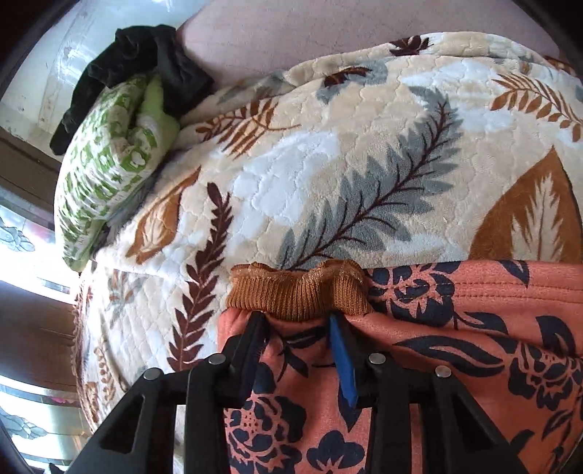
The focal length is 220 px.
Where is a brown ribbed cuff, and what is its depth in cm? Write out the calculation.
Pixel: (297, 291)
Opposite edges: (298, 270), (300, 322)
Span in the image = sqrt((300 - 298)^2 + (322 - 270)^2) = 52 px
Physical span ≈ 2.7 cm
Depth = focal length * physical span / span in the image = 220 * 2.7 / 52 = 11.4 cm
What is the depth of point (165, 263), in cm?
21.7
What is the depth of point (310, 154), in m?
0.172
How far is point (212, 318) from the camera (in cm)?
17.8
